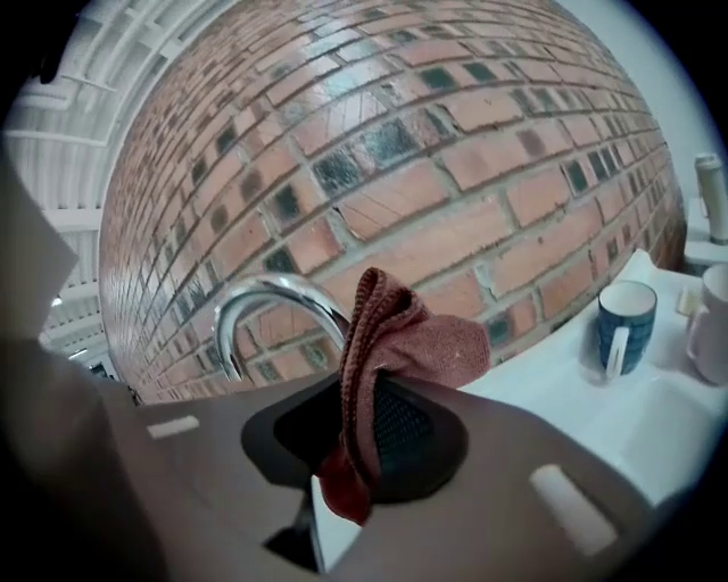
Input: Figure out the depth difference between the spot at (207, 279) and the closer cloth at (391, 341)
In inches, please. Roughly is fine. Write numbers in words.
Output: Five inches
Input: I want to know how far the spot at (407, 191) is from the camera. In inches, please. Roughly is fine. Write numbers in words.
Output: Six inches
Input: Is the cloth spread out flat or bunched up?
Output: The cloth is bunched up and gathered into folds.
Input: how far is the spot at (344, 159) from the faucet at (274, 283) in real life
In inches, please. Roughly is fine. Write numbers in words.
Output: Six inches
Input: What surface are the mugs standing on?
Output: They are standing on a glossy white surface.
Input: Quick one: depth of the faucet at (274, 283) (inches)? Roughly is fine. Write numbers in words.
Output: Four inches
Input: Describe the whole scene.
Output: A wide, rounded view shows a reddish-brown cloth at the gripper, with a curved chrome faucet behind it. A brick wall with some dark bricks fills the background, and a white ceiling shows at the left. On the right, a blue mug and a pale mug sit on a white surface.
